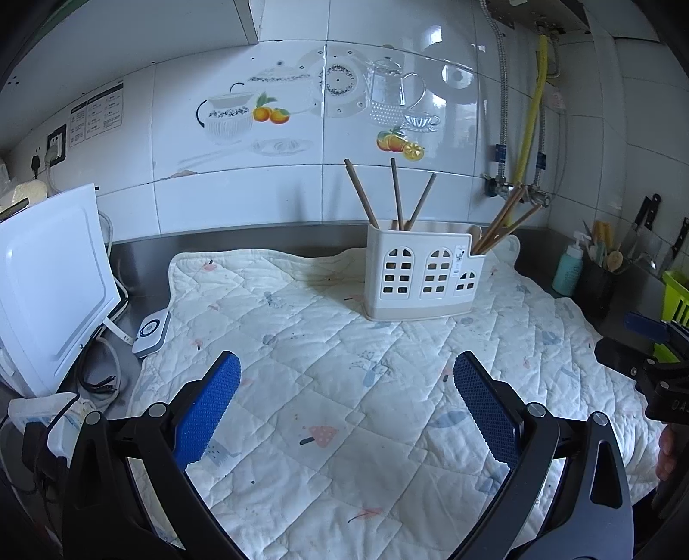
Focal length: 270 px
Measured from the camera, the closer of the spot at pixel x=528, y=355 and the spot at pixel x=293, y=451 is the spot at pixel x=293, y=451.
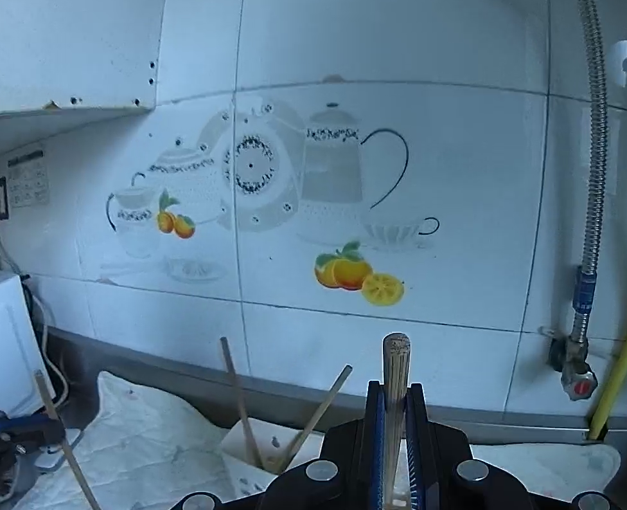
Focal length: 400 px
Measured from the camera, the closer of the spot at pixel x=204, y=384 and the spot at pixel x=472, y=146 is the spot at pixel x=472, y=146.
